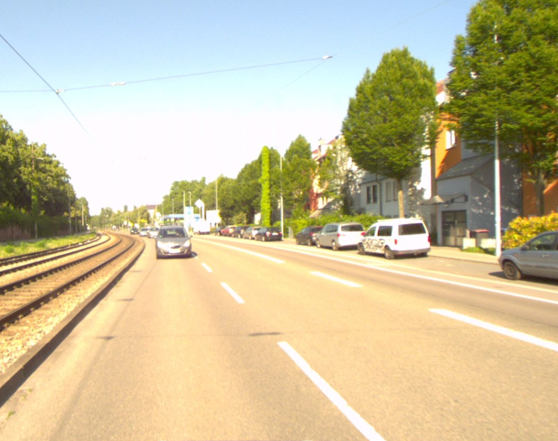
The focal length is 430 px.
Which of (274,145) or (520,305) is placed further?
(274,145)

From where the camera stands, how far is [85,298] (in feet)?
30.3

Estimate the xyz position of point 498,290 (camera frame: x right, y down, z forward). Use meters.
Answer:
(5.33, 1.84, 13.04)

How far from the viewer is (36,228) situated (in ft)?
159

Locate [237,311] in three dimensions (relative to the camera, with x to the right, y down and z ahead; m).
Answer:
(-0.88, 1.76, 8.42)

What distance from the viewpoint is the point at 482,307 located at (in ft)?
31.5

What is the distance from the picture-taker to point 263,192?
5782 cm

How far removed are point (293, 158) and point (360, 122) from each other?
61.2 ft

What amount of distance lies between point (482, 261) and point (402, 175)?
11796 mm

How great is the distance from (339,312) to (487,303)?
361 centimetres

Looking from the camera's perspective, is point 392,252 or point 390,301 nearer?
point 390,301

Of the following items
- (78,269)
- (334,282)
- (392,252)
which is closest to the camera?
(334,282)

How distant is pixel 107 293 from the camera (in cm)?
1011

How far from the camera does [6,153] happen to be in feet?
142

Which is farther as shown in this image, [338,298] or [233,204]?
[233,204]

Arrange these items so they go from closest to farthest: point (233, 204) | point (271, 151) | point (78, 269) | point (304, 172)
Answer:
point (78, 269)
point (304, 172)
point (271, 151)
point (233, 204)

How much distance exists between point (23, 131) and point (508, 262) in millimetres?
60506

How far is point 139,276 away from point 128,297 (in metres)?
4.15

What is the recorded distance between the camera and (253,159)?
66.2m

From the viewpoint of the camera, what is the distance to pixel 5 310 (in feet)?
26.3

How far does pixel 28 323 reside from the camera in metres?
6.88

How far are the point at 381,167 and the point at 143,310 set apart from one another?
25.1 meters

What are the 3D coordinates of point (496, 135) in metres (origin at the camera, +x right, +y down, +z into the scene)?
(8.89, -3.68, 22.07)
